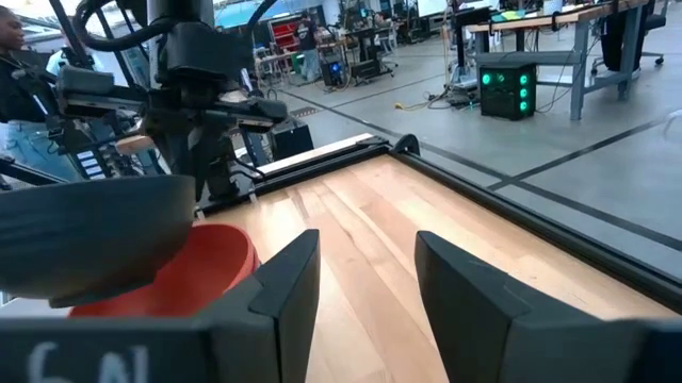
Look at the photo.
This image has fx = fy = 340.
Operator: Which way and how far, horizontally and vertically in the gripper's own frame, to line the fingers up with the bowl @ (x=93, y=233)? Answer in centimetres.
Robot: Left 15.7 centimetres, down 3.9 centimetres
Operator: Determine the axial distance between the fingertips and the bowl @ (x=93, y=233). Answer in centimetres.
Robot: About 8.1 centimetres
